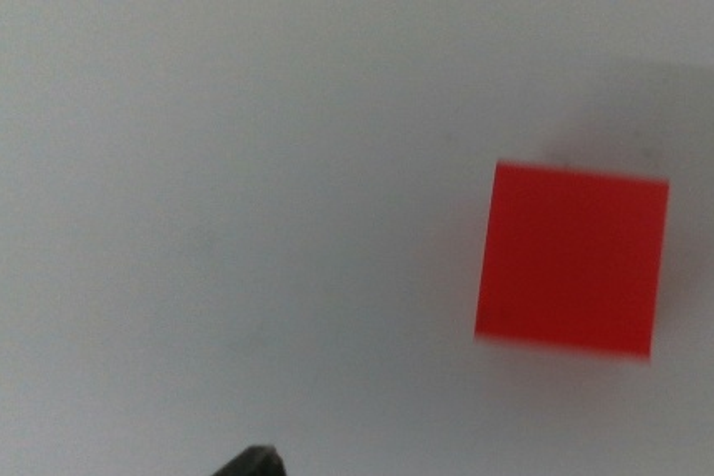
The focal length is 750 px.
the red cube width across ... 1.9 inches
depth of the red cube ... 8.2 inches
